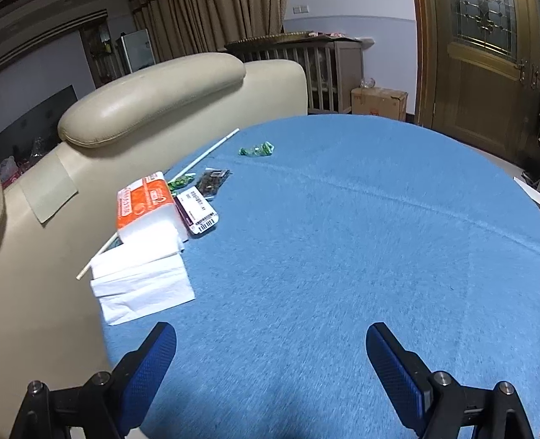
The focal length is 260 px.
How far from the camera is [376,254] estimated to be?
30.2 centimetres

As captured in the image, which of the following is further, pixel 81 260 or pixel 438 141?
pixel 438 141

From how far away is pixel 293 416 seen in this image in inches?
6.76

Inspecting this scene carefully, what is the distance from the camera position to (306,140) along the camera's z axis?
23.27 inches

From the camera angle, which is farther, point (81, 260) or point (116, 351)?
point (81, 260)

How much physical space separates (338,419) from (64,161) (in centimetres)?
63.0

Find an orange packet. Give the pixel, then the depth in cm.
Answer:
(142, 200), 34.1 cm

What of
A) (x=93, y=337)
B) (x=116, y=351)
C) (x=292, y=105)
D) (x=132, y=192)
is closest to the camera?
(x=116, y=351)

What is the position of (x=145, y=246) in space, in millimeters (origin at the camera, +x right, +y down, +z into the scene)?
(-164, 31, 309)

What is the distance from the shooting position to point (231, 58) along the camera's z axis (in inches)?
25.86

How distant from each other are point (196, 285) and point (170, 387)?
131 millimetres

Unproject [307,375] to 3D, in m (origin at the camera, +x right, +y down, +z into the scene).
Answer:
(0.035, 0.140, 0.201)

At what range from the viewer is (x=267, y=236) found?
0.352 m

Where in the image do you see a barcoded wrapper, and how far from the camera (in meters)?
[196, 213], 0.390 meters

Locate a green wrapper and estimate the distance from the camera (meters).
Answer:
(256, 150), 0.563 meters

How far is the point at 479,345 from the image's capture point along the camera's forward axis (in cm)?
18.1

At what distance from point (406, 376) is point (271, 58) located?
246.7 cm

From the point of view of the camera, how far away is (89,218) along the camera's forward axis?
46.2cm

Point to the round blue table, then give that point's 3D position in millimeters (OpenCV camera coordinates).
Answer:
[354, 261], at (103, 49, 299)

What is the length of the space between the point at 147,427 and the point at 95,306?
476mm

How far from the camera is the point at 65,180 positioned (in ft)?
1.328
